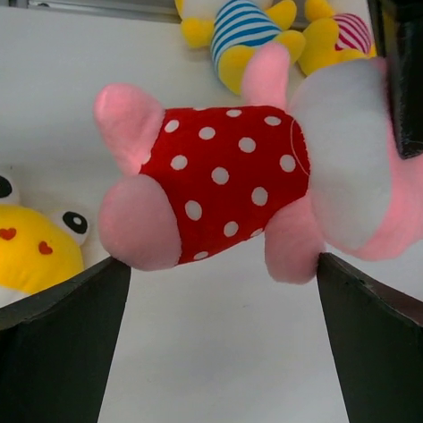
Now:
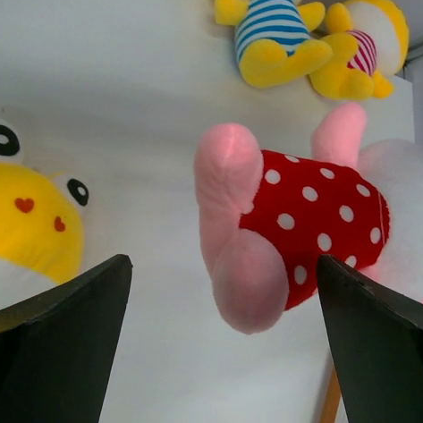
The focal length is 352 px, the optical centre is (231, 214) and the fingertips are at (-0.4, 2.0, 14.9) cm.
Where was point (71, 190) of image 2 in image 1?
[66, 221]
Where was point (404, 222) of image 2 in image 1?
[322, 144]
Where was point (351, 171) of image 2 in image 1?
[270, 108]
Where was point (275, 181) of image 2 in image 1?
[173, 129]
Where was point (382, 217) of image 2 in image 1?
[293, 143]
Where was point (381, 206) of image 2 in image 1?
[292, 132]
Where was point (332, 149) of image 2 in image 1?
[252, 94]
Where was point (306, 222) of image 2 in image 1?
[199, 159]
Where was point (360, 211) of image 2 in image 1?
[265, 140]
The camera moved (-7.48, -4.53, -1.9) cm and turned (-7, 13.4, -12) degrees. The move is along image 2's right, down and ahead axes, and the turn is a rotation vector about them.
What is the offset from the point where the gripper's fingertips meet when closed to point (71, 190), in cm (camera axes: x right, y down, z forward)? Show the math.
Match in image 1: (66, 221)
Lens distortion: small
Without the rotation = (66, 221) rotated by (7, -13.4, 12) degrees = (-44, 126)
Disparity in x = -44 - 71 = -115 px
Pixels from centre = -44 - 231 = -275 px
Depth = (focal length * move right - pixels from centre * move ahead) / disparity = (352 * (-7.48) - (-275) * (-1.9)) / (-115) = (-2632.96 - 522.5) / (-115) = -3155.46 / (-115) = 27.4 cm
Right of the camera ~ -12.6 cm
Down from the camera ~ -1.8 cm
Offset = (right, down, depth) - fingertips = (-12.6, -1.8, 27.4) - (-0.4, 2.0, 14.9) = (-12.2, -3.8, 12.5) cm
Between the fingers? no
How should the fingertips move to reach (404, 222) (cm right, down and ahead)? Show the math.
Match in image 1: (322, 144)
Lens distortion: small
Without the rotation = (322, 144) rotated by (7, -13.4, 12) degrees = (256, 114)
Disparity in x = 256 - 404 = -148 px
Pixels from centre = 256 - 231 = 25 px
Depth = (focal length * move right - pixels from centre * move ahead) / disparity = (352 * (-7.48) - 25 * (-1.9)) / (-148) = (-2632.96 - (-47.5)) / (-148) = -2585.46 / (-148) = 17.5 cm
Right of the camera = (x - centre x) * depth / focal length = (404 - 231) * 17.5 / 352 = 8.6 cm
Down from the camera = (y - centre y) * depth / focal length = (222 - 214) * 17.5 / 352 = 0.4 cm
Offset = (right, down, depth) - fingertips = (8.6, 0.4, 17.5) - (-0.4, 2.0, 14.9) = (9.0, -1.6, 2.6) cm
Between the fingers? no
